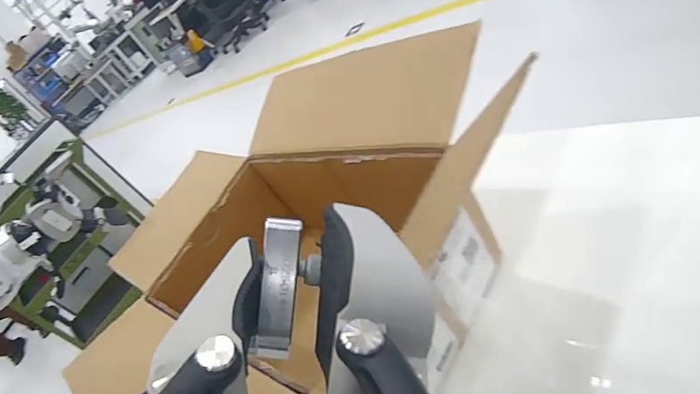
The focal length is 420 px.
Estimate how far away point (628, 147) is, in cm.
42.5
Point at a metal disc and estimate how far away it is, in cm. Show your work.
Location: (276, 310)
Endpoints: (269, 358), (285, 218)
Size in pixels = √((285 − 269)² + (358 − 218)²) = 141 px
Physical size ≈ 4.1 cm
Distance = focal length × physical size / size in pixels = 420 × 4.1 / 141 = 12.2 cm
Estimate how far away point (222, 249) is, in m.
0.571
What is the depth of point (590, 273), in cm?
38.2
